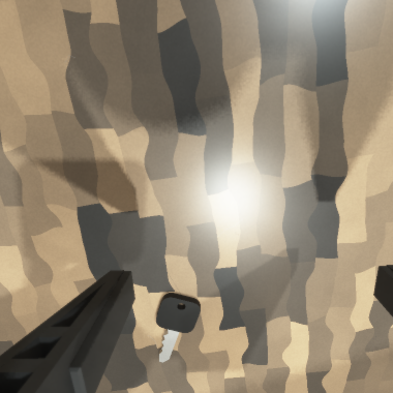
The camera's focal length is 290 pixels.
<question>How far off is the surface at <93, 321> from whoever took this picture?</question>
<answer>0.064 meters</answer>
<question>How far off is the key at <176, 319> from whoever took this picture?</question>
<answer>0.136 meters</answer>
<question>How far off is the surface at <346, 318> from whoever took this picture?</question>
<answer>0.139 meters</answer>
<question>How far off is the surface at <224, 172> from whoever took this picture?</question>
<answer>0.116 meters</answer>
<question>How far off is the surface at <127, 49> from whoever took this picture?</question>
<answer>0.103 meters</answer>
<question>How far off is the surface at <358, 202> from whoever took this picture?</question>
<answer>0.119 meters</answer>
